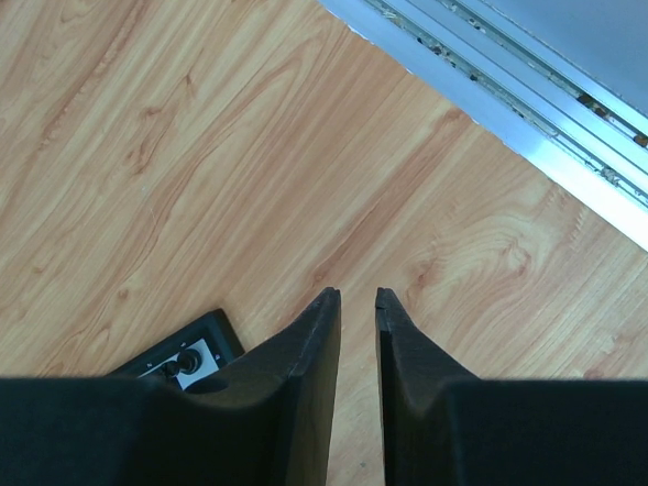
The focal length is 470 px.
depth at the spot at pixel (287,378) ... 0.079 m.
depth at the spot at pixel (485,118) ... 0.297 m.
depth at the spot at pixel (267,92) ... 0.341 m.
